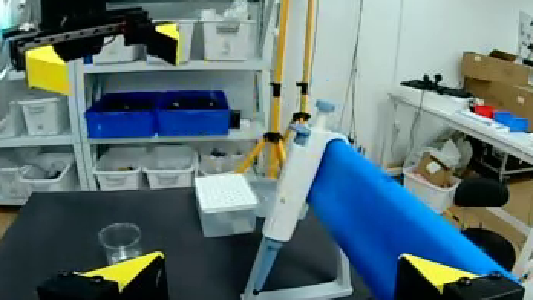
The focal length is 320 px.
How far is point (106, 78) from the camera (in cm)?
204.6
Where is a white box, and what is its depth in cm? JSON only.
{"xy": [224, 196], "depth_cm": 59.1}
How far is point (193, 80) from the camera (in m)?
2.259
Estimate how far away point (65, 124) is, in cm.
169.9
